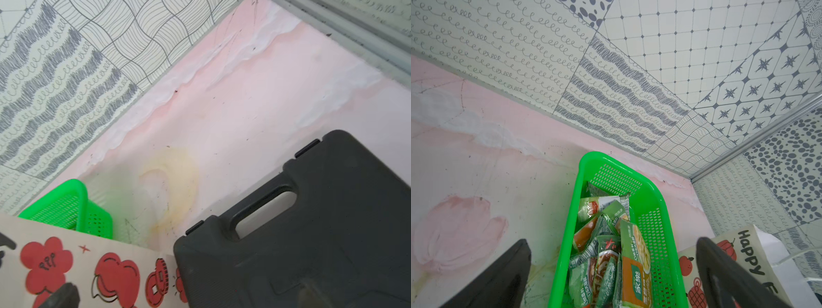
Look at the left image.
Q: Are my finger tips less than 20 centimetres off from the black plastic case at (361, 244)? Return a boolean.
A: True
